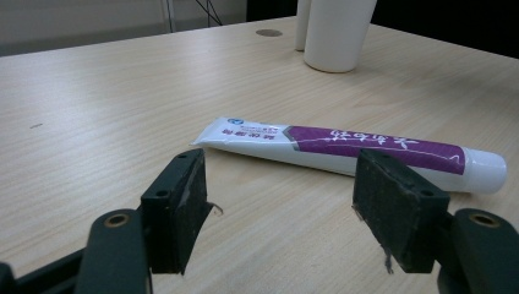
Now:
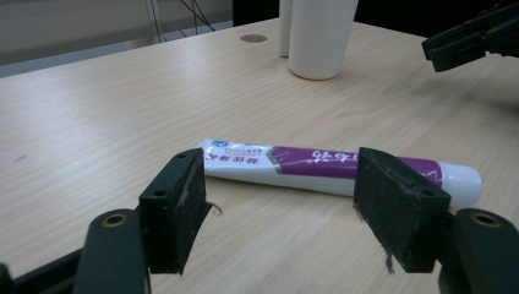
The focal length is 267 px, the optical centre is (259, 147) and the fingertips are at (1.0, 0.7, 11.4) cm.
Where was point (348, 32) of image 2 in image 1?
[364, 32]
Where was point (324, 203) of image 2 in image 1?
[341, 184]
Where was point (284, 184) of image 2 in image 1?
[300, 163]
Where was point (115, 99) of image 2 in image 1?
[131, 79]
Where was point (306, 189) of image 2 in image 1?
[323, 169]
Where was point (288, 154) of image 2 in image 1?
[305, 133]
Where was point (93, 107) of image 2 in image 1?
[109, 84]
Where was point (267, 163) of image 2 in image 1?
[284, 140]
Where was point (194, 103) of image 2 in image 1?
[209, 86]
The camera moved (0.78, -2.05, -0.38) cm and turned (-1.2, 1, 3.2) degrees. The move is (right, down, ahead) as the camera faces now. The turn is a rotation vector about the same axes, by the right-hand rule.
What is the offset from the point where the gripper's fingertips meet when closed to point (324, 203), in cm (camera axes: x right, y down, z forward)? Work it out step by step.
Same point in image 1: (341, 184)
Lens distortion: small
Corrected for the turn = (341, 184) rotated by (1.2, -1, -3.2) degrees = (337, 174)
Parallax in y = 174 - 203 = -29 px
Pixels from centre = 174 - 147 = 27 px
Depth = (focal length * move down - pixels from centre * move ahead) / parallax = (267 * (-2.05) - 27 * (-0.38)) / (-29) = (-547.35 - (-10.26)) / (-29) = -537.09 / (-29) = 18.5 cm
Right of the camera = (x - centre x) * depth / focal length = (324 - 259) * 18.5 / 267 = 4.5 cm
Down from the camera = (y - centre y) * depth / focal length = (203 - 147) * 18.5 / 267 = 3.9 cm
From the fingertips = (right, down, depth) - fingertips = (4.5, 3.9, 18.5) - (1.0, 0.7, 11.4) = (3.5, 3.2, 7.1) cm
Between the fingers? no
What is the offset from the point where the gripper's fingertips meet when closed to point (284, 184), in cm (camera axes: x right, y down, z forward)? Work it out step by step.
Same point in image 1: (300, 163)
Lens distortion: small
Corrected for the turn = (300, 163) rotated by (1.2, -1, -3.2) degrees = (296, 155)
Parallax in y = 155 - 184 = -29 px
Pixels from centre = 155 - 147 = 8 px
Depth = (focal length * move down - pixels from centre * move ahead) / parallax = (267 * (-2.05) - 8 * (-0.38)) / (-29) = (-547.35 - (-3.04)) / (-29) = -544.31 / (-29) = 18.8 cm
Right of the camera = (x - centre x) * depth / focal length = (284 - 259) * 18.8 / 267 = 1.8 cm
Down from the camera = (y - centre y) * depth / focal length = (184 - 147) * 18.8 / 267 = 2.6 cm
From the fingertips = (right, down, depth) - fingertips = (1.8, 2.6, 18.8) - (1.0, 0.7, 11.4) = (0.8, 1.9, 7.4) cm
Between the fingers? no
